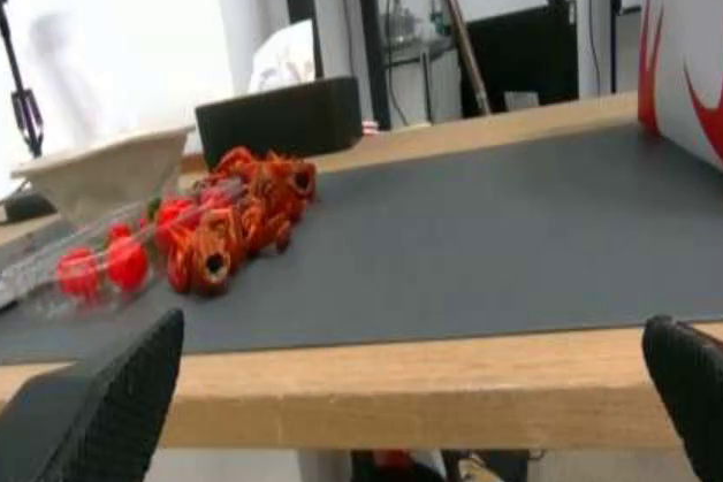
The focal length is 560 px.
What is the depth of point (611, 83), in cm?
249.3
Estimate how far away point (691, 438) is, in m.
0.107
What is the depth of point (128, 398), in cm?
9.7
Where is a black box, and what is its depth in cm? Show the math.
Location: (274, 117)
Opposite edges: (200, 139), (359, 109)
Apparent span = sqrt((359 - 200)^2 + (139 - 109)^2) = 162 px
Actual span ≈ 23.8 cm
Depth = focal length * actual span / apparent span = 560 * 23.8 / 162 = 82.3 cm
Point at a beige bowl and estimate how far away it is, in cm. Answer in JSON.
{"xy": [109, 175], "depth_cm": 60.9}
